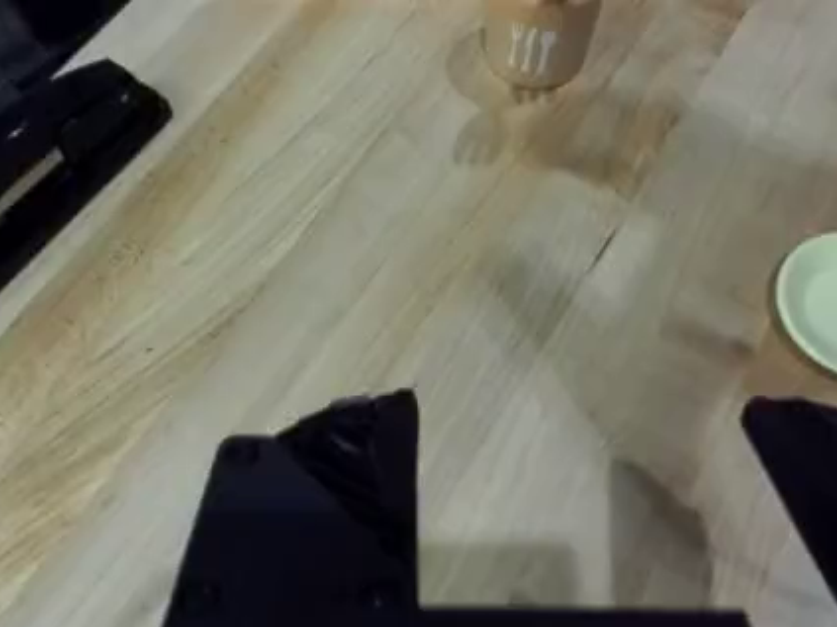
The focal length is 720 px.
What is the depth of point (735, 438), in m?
0.340
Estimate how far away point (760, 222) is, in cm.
38.3
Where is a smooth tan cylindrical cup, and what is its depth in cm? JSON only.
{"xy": [537, 30], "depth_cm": 37.5}
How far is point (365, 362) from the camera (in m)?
0.351
